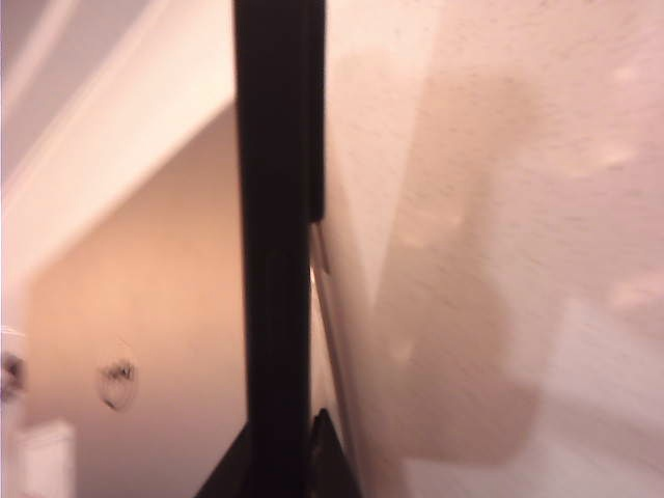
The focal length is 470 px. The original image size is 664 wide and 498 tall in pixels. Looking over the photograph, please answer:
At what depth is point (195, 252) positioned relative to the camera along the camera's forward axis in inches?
9.31

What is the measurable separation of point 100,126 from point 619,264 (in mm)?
386

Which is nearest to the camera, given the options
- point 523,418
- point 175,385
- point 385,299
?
point 523,418

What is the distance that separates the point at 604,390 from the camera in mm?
127

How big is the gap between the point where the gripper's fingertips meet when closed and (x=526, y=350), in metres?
0.079

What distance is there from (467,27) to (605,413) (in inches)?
5.32

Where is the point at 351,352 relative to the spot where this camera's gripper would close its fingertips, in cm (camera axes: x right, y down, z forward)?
(1.4, 0.4, 8.9)

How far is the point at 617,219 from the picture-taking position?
5.02 inches

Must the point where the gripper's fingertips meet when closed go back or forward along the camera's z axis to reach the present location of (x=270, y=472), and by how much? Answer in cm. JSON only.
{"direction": "back", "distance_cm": 1.9}

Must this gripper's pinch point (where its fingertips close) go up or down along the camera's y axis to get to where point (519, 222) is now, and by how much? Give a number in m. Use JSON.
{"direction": "up", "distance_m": 0.045}

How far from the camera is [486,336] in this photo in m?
0.149

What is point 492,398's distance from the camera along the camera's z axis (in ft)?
0.476

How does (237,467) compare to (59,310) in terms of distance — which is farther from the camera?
(59,310)

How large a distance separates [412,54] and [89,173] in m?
0.304

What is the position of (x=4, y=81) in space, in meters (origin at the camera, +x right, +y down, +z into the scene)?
(-0.288, -0.143, 0.406)

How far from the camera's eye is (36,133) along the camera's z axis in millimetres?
473

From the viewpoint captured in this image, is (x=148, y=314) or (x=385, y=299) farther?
(x=148, y=314)

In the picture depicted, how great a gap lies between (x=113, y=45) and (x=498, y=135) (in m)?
0.356

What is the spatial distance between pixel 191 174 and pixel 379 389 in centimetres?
14.9

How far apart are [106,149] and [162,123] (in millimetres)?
82

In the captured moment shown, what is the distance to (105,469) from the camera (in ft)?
0.863

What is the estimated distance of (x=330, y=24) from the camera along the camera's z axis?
0.221 metres

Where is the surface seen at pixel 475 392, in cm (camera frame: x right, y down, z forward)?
(4.3, 4.6, 14.9)

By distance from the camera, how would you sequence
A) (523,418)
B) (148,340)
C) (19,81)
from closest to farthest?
(523,418) < (148,340) < (19,81)

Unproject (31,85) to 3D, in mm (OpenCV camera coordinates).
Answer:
(-268, -142, 413)

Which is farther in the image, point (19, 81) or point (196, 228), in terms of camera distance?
point (19, 81)

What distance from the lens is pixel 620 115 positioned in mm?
133
